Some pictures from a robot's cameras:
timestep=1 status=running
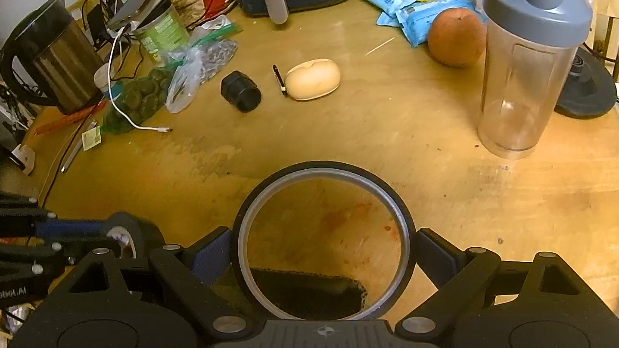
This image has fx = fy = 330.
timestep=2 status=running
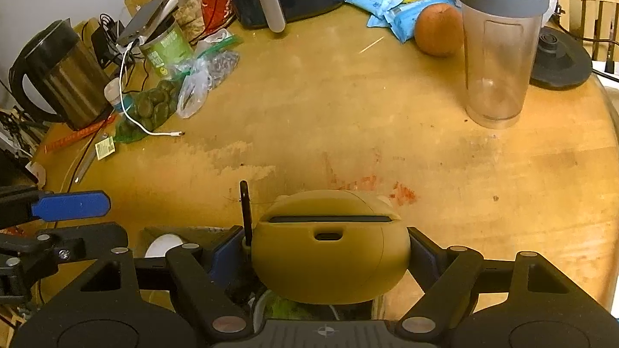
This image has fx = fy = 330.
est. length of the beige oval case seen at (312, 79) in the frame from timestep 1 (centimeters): 6.8
